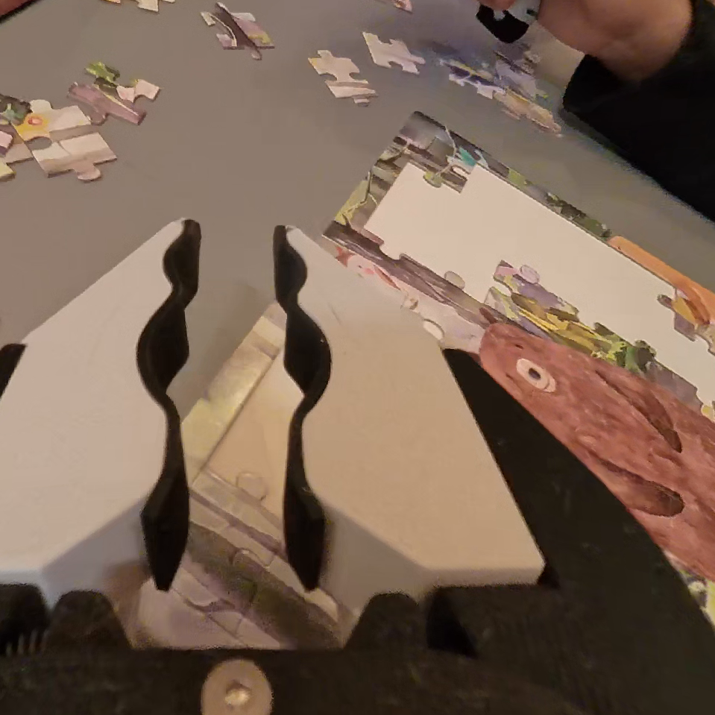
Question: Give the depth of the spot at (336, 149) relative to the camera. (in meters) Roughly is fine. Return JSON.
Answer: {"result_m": 0.29}

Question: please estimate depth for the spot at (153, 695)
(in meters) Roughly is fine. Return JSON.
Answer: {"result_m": 0.05}

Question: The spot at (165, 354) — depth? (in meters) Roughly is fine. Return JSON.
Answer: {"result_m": 0.09}

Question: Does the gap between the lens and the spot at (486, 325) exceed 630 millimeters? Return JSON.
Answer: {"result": false}

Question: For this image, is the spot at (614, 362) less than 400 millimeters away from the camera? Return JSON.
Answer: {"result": true}

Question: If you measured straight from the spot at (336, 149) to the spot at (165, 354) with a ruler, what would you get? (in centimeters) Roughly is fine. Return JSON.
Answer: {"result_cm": 23}

